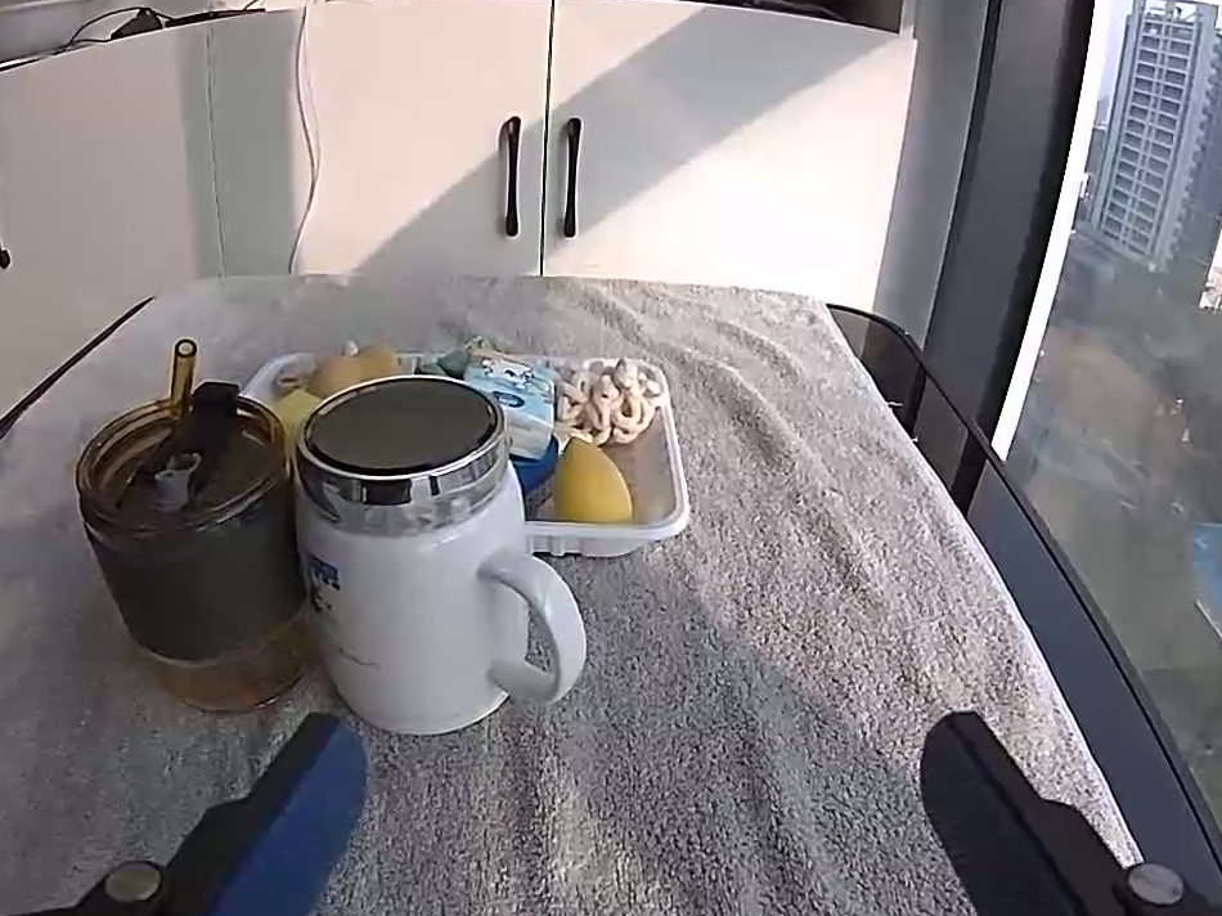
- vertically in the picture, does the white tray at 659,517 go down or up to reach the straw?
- Up.
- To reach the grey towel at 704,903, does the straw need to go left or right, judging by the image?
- Right.
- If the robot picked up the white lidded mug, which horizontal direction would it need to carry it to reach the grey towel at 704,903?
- Right.
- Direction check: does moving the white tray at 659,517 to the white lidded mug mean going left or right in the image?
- Left.
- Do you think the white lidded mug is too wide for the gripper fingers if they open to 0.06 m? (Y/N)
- Y.
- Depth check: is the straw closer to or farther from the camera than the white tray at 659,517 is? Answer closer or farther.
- Closer.
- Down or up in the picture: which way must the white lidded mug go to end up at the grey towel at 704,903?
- Down.
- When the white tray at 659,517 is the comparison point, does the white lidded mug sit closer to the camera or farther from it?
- Closer.
